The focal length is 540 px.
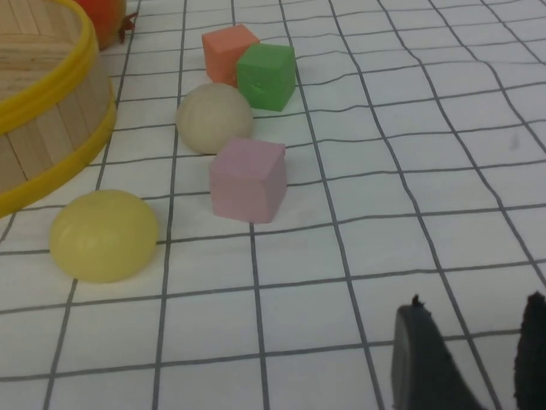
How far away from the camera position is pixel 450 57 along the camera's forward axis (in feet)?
1.414

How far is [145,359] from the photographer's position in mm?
246

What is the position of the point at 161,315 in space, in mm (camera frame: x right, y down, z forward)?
(-55, 54, 264)

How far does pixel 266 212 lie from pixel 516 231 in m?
0.133

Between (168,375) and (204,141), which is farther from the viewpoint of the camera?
(204,141)

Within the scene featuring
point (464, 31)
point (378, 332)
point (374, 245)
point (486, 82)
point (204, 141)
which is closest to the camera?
point (378, 332)

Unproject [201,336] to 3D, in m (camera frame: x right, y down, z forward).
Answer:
(-0.034, 0.062, 0.254)

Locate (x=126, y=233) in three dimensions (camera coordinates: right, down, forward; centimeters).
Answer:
(-7.3, 1.4, 26.9)

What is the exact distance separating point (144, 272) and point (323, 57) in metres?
0.248

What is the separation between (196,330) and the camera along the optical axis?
256 millimetres

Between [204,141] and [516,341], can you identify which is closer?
[516,341]

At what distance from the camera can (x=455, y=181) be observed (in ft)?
1.062

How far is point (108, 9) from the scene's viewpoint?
1.433ft

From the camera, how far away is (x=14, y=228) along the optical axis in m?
0.319

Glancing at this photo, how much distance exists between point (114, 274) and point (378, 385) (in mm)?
139

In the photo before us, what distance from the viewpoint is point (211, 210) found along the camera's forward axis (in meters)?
0.317

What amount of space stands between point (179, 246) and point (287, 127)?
0.126 metres

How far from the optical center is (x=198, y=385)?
0.770 feet

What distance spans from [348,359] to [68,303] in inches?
5.62

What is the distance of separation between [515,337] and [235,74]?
0.269 m

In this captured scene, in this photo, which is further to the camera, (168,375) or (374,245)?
(374,245)

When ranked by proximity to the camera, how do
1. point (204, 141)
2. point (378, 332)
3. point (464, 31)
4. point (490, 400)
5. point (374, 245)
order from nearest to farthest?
point (490, 400) → point (378, 332) → point (374, 245) → point (204, 141) → point (464, 31)

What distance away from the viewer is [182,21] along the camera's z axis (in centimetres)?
51.4
